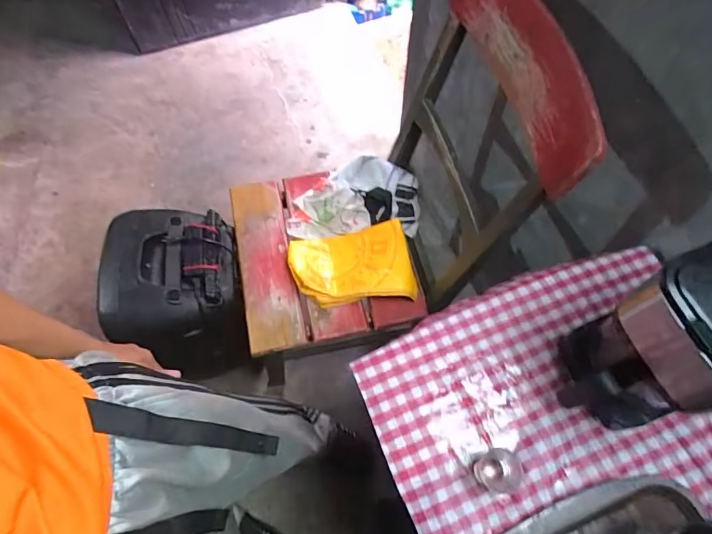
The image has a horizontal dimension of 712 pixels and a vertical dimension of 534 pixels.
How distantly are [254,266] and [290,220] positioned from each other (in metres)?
0.13

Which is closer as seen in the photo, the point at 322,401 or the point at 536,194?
the point at 536,194

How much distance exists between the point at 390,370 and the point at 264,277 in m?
0.42

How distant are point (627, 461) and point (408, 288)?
45.1 centimetres

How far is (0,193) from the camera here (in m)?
1.51

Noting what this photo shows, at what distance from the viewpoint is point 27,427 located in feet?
1.05

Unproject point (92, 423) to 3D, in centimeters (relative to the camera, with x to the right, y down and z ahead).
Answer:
(-21.9, 13.0, 36.5)

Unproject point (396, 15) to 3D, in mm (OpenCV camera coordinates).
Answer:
(186, -1144, 1997)

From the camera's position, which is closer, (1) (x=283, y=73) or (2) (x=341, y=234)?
(2) (x=341, y=234)

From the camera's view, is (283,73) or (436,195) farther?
(283,73)

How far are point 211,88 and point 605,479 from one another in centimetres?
169.0

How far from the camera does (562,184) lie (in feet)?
1.83

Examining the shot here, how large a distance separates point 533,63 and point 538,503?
0.57 m

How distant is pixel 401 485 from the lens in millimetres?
539

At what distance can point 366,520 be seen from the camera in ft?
3.65

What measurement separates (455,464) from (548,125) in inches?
17.77

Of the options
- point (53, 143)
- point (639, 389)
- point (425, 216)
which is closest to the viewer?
point (639, 389)

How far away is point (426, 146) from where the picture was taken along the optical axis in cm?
120.7

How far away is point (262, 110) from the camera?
1.63m

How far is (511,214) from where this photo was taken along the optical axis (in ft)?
2.17

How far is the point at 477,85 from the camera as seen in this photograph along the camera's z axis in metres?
0.93

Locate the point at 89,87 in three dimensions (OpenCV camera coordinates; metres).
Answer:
(-1.023, -0.689, 1.686)

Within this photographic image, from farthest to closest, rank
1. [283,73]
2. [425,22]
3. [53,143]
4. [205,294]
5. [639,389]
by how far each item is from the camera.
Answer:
[283,73] → [53,143] → [425,22] → [205,294] → [639,389]
